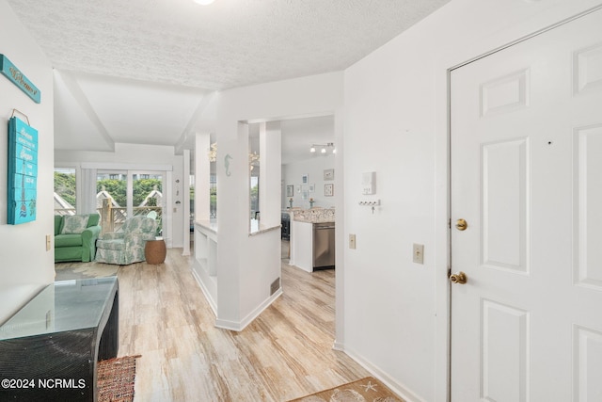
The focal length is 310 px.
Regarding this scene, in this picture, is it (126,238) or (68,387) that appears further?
(126,238)

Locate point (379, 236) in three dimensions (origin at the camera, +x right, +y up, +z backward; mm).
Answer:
(554, -252, -2205)

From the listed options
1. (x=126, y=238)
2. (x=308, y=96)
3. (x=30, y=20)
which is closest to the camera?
(x=30, y=20)

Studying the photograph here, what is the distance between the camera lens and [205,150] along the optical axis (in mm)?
5633

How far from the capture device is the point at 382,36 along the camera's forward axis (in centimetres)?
205

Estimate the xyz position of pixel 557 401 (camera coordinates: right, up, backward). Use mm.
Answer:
(1018, -796, -1241)

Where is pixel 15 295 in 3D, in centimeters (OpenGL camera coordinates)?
(-157, -52, -171)

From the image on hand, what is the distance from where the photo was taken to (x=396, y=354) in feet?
6.73

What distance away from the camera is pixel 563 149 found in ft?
3.99

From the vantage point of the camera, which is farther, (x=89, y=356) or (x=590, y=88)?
(x=89, y=356)

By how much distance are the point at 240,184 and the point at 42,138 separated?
5.04 feet

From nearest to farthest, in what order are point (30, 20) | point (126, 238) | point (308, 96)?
1. point (30, 20)
2. point (308, 96)
3. point (126, 238)

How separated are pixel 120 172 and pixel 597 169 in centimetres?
832

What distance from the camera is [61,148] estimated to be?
22.4 ft

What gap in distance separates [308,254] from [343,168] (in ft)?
9.95

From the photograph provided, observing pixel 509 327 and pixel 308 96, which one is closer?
pixel 509 327

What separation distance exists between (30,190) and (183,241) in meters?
5.25

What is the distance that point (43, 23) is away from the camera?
1862 mm

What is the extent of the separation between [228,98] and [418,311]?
2.52 m

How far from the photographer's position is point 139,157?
7.46 m

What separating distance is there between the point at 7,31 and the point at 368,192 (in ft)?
7.52

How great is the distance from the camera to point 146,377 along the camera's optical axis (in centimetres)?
221

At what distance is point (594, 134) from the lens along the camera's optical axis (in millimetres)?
1136
